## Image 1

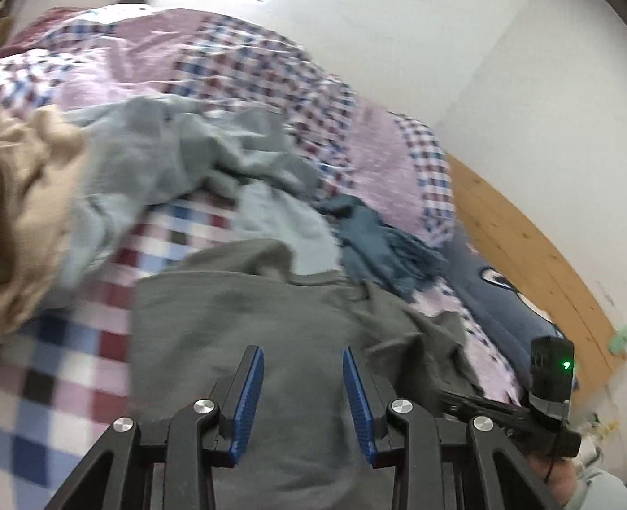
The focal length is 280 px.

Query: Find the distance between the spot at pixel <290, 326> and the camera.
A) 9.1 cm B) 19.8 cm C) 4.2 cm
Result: B) 19.8 cm
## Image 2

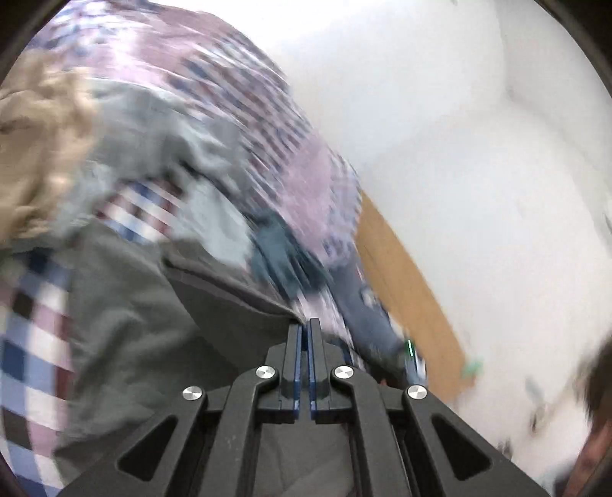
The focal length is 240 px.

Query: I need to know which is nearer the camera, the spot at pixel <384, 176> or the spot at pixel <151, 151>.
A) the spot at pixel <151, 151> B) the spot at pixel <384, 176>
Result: A) the spot at pixel <151, 151>
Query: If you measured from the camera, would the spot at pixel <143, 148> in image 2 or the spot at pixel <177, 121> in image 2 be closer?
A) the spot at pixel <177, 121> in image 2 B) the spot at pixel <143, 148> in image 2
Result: B) the spot at pixel <143, 148> in image 2
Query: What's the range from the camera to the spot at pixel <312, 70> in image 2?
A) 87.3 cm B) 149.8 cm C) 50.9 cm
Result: A) 87.3 cm
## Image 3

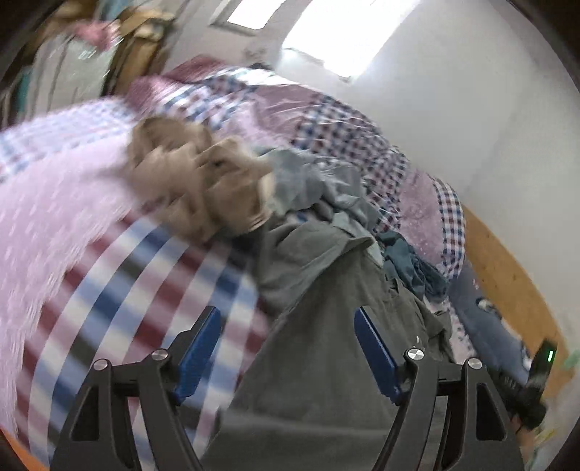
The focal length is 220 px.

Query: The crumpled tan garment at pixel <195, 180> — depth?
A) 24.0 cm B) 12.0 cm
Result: A) 24.0 cm
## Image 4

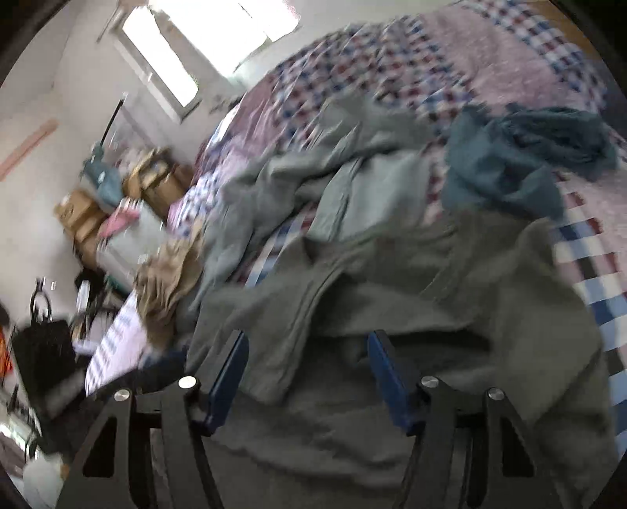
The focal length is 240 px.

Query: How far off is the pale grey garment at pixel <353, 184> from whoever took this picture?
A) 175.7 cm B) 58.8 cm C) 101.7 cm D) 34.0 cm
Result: D) 34.0 cm
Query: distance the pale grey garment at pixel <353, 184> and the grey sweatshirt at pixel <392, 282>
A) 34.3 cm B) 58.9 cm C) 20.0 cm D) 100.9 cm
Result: C) 20.0 cm
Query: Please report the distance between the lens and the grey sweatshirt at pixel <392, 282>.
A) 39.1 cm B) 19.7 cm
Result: B) 19.7 cm
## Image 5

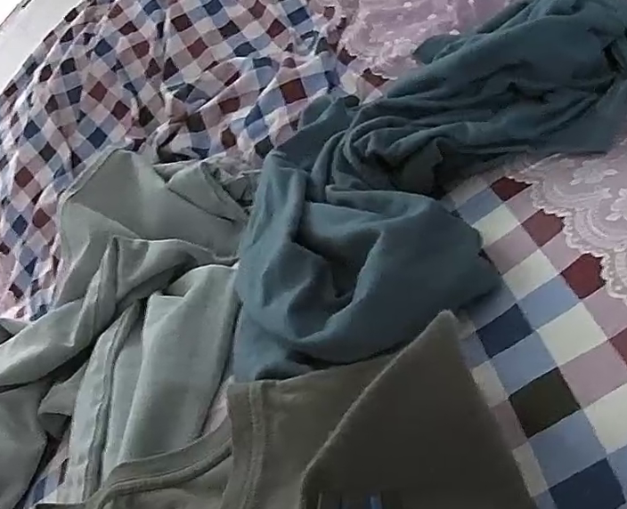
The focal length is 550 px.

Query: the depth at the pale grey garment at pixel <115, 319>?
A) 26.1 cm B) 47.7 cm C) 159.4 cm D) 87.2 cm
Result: B) 47.7 cm
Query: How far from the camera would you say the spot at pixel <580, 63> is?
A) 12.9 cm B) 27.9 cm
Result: B) 27.9 cm
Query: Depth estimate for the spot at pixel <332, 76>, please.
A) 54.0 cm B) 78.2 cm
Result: A) 54.0 cm
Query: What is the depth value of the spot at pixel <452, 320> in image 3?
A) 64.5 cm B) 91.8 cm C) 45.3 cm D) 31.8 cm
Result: A) 64.5 cm
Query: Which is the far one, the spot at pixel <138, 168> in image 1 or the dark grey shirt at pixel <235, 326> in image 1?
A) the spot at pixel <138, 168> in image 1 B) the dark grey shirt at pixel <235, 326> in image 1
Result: A) the spot at pixel <138, 168> in image 1
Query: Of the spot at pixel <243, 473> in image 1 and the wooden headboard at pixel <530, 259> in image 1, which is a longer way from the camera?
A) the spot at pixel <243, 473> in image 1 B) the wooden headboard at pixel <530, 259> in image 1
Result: B) the wooden headboard at pixel <530, 259> in image 1
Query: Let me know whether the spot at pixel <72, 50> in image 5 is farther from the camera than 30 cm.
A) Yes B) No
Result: A) Yes
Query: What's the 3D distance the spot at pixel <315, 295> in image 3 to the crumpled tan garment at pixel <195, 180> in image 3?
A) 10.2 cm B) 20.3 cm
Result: B) 20.3 cm
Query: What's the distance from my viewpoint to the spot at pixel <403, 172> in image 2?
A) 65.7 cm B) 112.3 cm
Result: B) 112.3 cm
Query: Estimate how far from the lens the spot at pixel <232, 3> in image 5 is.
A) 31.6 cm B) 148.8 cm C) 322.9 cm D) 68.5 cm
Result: D) 68.5 cm
